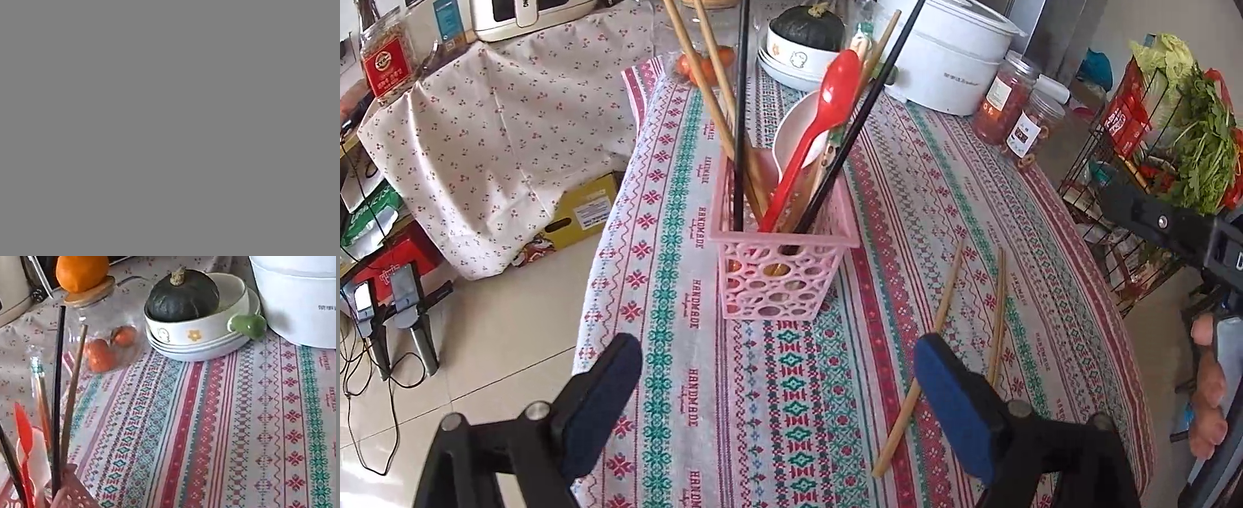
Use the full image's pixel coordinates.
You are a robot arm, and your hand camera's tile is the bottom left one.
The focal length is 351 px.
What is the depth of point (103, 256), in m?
0.457
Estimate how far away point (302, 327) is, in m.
0.421
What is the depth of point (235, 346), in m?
0.466
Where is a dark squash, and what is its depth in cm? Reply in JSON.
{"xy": [191, 309], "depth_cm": 44.2}
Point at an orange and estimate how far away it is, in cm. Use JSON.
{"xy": [83, 269], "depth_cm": 44.0}
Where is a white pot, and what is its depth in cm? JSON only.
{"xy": [328, 281], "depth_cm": 35.2}
